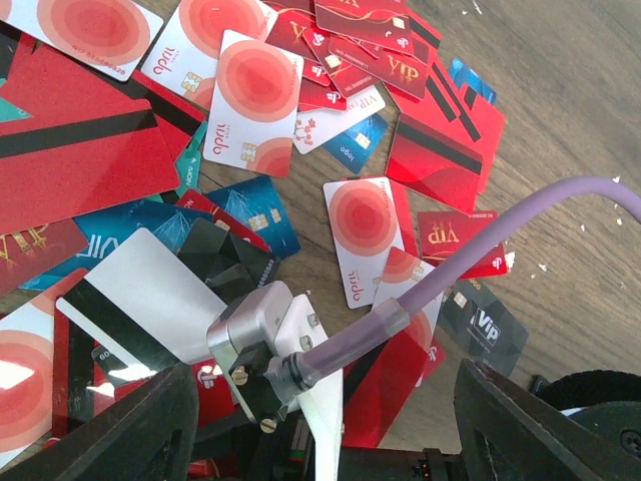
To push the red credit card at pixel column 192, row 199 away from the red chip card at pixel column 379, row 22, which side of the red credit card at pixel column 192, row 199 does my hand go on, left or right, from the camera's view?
right
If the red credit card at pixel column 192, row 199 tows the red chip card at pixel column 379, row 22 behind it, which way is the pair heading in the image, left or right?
left
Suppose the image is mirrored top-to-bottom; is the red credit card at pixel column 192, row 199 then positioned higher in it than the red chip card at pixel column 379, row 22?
yes
